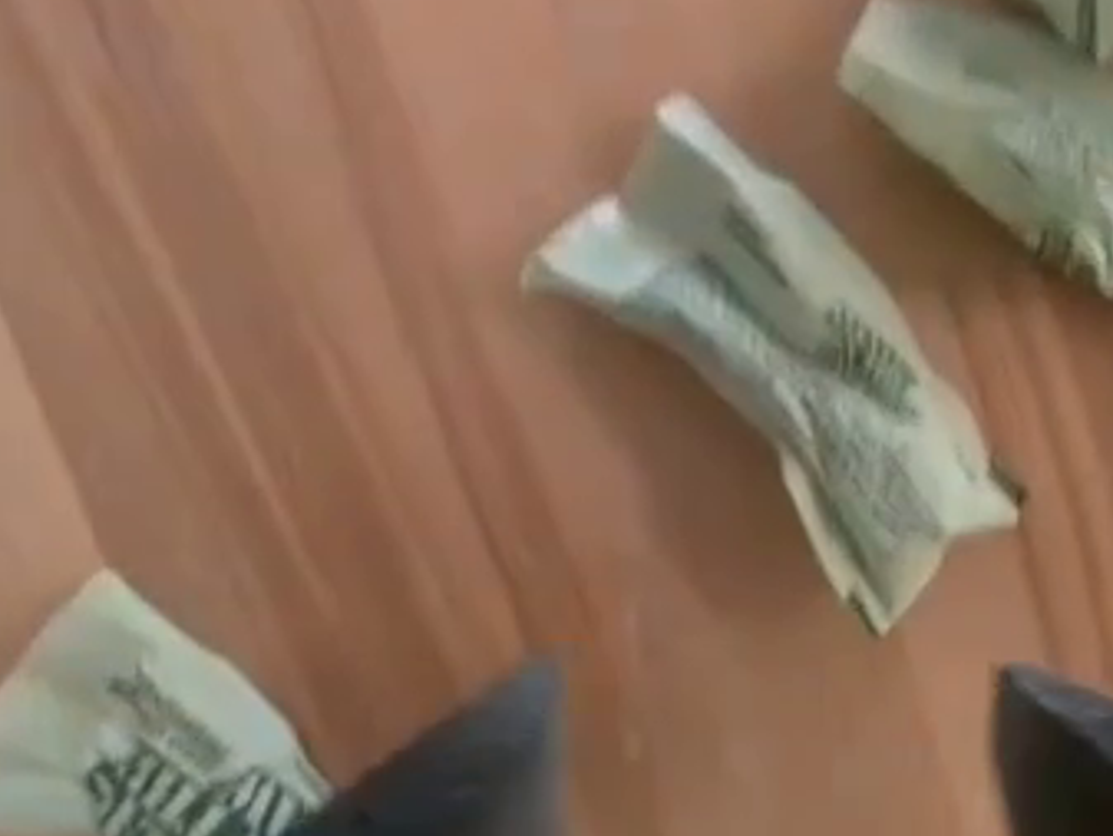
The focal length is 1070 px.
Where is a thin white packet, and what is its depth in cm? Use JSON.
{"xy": [708, 256], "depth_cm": 12.4}
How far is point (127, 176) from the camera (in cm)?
12.5
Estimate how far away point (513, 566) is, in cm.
13.0
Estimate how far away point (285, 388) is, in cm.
12.8
